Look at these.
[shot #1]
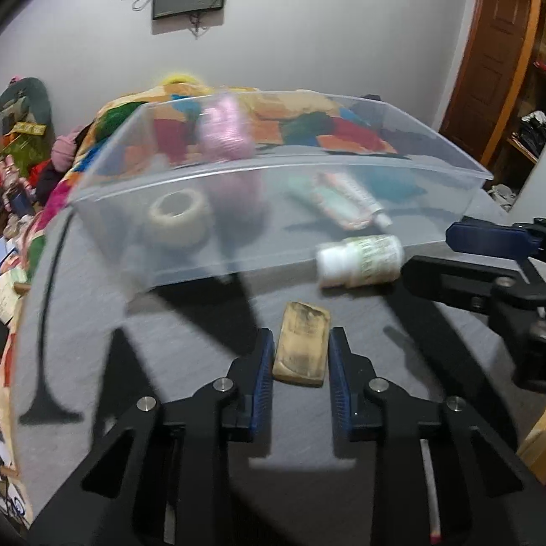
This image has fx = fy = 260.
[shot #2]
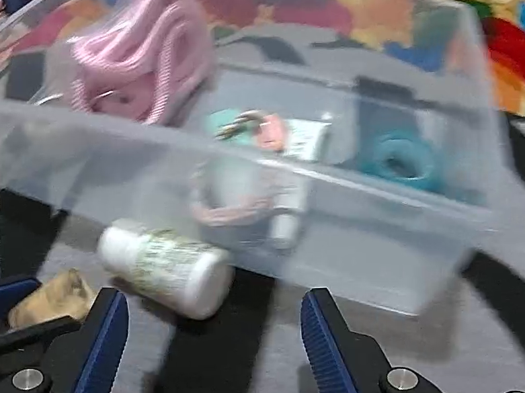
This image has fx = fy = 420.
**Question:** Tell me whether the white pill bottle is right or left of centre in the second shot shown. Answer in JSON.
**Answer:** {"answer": "left"}

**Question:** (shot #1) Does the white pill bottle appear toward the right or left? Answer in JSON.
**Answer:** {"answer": "right"}

